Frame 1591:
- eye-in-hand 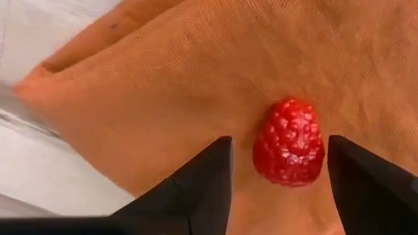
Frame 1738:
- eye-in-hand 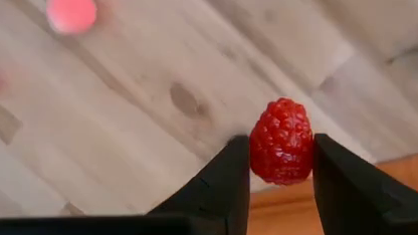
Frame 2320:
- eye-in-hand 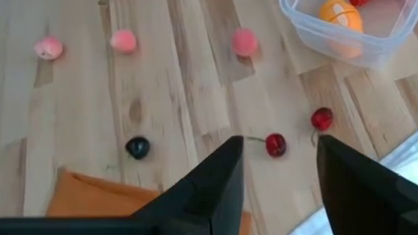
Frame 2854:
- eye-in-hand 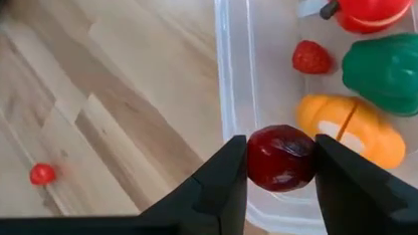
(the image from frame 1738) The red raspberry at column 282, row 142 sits 3.9 inches from the camera.
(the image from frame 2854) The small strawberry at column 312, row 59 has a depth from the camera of 8.8 inches.
